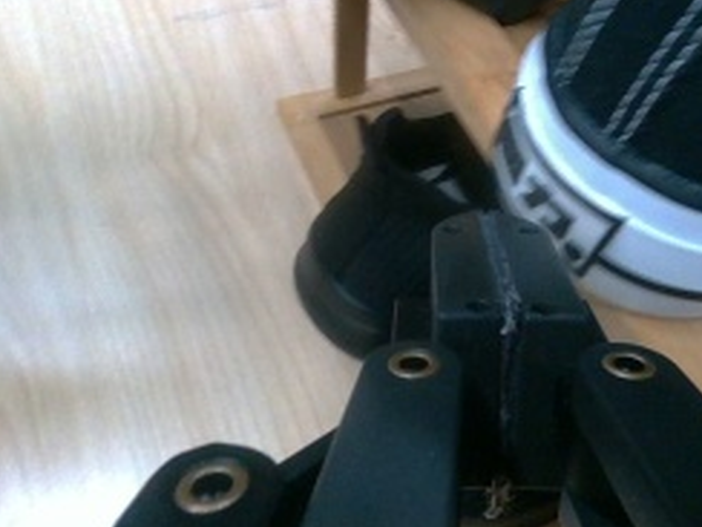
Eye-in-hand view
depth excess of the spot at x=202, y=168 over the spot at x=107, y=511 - 0.094 metres
